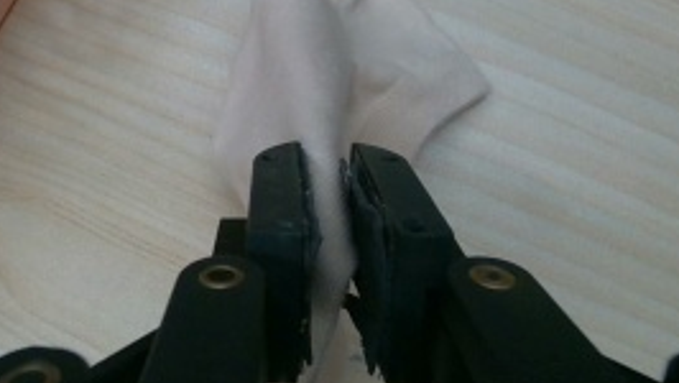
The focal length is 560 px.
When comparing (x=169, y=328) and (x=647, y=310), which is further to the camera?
(x=647, y=310)

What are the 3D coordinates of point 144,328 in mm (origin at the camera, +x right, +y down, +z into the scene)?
(-58, 40, 161)

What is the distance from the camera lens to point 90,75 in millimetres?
170

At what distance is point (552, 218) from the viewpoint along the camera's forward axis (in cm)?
17.8

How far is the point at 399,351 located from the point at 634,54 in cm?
15.4

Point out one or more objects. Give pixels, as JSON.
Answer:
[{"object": "pale peach cloth", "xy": [338, 42]}]

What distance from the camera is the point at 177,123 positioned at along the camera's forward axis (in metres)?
0.17

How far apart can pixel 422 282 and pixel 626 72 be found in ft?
0.48

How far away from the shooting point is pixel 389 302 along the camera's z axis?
7.9 centimetres

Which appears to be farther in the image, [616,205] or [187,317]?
[616,205]

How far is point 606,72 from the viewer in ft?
0.61

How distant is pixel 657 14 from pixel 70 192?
0.654 feet

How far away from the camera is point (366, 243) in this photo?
8.9 cm

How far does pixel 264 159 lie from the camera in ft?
0.33

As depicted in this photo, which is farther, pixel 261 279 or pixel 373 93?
pixel 373 93

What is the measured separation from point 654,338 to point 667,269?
0.02 metres

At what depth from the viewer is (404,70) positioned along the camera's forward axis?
17.6cm

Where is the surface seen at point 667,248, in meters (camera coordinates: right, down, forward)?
(0.098, 0.017, 0.180)
